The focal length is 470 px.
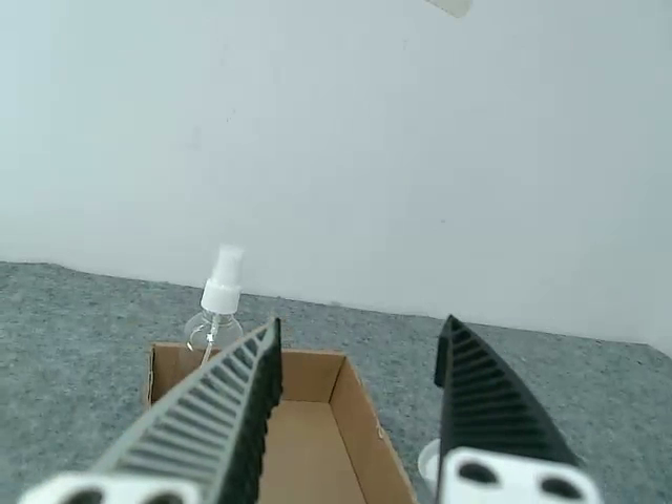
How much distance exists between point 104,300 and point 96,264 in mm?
80

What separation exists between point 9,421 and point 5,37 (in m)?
0.376

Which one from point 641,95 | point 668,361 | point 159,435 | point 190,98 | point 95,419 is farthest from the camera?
point 668,361

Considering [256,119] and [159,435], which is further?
[256,119]

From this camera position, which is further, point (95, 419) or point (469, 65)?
point (469, 65)

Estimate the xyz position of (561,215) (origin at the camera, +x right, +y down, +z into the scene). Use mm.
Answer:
(318, -56, 668)

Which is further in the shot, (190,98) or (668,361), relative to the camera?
(668,361)

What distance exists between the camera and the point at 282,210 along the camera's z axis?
60.7 centimetres

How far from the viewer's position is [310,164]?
1.917 ft

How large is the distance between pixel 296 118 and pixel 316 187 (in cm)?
8.9

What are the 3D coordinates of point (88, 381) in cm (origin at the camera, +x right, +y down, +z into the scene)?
(-21.5, 11.0, 41.4)

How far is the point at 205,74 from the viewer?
1.711 feet

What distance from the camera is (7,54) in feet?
1.579

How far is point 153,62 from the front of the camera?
508 mm

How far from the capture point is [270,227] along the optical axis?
2.018ft

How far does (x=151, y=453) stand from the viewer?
0.260 feet

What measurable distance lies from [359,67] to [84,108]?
0.308m

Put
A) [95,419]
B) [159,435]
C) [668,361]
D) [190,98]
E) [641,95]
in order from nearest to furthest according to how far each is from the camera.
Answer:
[159,435] < [95,419] < [190,98] < [641,95] < [668,361]

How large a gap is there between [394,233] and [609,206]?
0.313 meters

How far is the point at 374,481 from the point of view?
1.171ft

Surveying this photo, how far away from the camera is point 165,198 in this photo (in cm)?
57.6

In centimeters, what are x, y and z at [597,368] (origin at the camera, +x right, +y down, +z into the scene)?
(37.7, 16.1, 68.1)

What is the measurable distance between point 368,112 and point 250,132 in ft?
0.466
